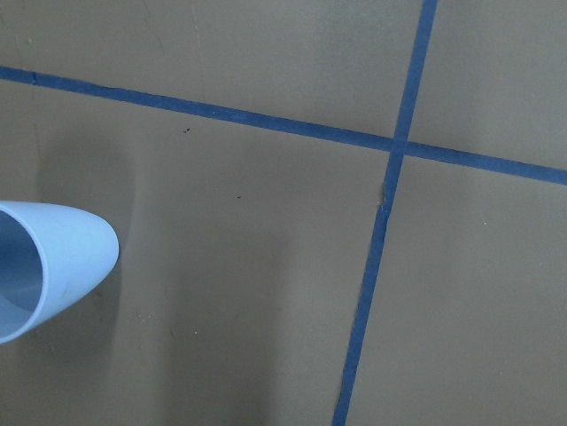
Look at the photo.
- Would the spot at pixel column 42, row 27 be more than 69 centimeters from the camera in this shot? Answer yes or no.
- no
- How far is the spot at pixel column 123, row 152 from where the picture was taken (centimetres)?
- 31.6 centimeters
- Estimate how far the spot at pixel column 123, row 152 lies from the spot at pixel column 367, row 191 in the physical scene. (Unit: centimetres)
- 18.8 centimeters
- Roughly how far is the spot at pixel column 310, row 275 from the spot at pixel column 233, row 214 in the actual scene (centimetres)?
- 7.5 centimeters
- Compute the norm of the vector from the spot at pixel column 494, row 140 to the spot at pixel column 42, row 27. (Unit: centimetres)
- 35.2 centimeters
